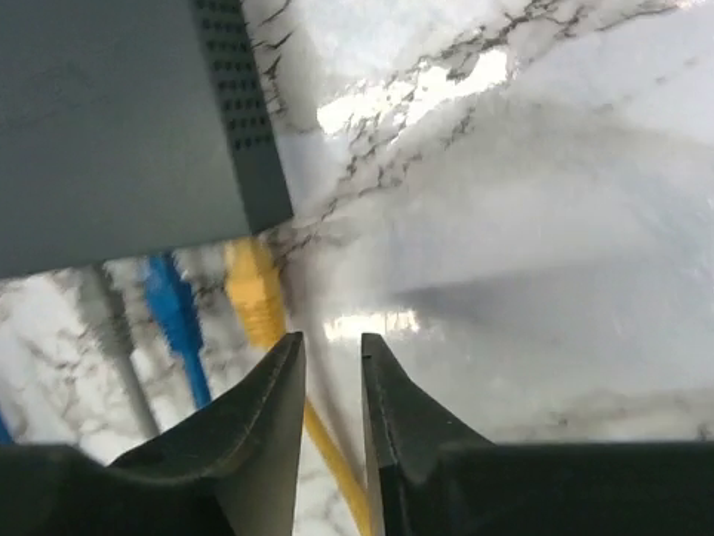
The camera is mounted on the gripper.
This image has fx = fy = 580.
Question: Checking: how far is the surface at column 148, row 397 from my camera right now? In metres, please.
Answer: 0.223m

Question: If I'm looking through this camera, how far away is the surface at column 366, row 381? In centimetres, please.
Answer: 11.2cm

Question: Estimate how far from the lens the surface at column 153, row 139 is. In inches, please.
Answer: 6.0in

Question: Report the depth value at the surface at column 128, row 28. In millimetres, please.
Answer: 146mm

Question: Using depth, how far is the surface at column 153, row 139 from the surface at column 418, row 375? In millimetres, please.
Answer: 98mm

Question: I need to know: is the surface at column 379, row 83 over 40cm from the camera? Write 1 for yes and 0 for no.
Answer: 0

